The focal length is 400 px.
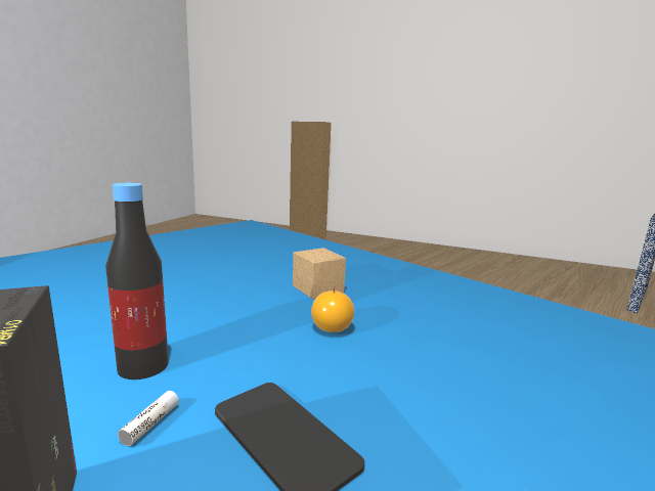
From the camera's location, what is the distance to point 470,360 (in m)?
0.558

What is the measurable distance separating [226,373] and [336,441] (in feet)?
0.588

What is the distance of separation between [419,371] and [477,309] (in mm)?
260

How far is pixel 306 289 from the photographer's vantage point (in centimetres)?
75.6

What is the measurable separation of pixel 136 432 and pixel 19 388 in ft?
0.575

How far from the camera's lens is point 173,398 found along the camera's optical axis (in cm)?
42.9

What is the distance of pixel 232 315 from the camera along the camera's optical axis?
0.662 meters

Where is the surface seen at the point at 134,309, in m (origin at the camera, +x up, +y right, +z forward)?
(-0.073, -0.221, 0.459)

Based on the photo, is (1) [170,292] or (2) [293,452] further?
(1) [170,292]

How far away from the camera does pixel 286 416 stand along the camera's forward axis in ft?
1.372

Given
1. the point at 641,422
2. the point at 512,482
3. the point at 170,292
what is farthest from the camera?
the point at 170,292

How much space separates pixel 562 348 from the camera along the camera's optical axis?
1.978ft

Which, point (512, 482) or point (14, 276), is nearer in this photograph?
point (512, 482)

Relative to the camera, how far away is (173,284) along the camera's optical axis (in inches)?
30.76

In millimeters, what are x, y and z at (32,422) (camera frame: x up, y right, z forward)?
(-111, -184, 250)

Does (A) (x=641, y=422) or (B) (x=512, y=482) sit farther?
(A) (x=641, y=422)

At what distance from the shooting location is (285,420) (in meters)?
0.412

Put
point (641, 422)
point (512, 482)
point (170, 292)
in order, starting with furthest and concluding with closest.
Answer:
point (170, 292) → point (641, 422) → point (512, 482)

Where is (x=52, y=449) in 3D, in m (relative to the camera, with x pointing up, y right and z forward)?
(-0.146, -0.197, 0.286)

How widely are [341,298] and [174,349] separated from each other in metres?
0.246

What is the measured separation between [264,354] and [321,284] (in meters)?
0.223

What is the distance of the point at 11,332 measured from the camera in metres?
0.232

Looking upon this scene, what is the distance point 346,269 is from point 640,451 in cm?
60.1
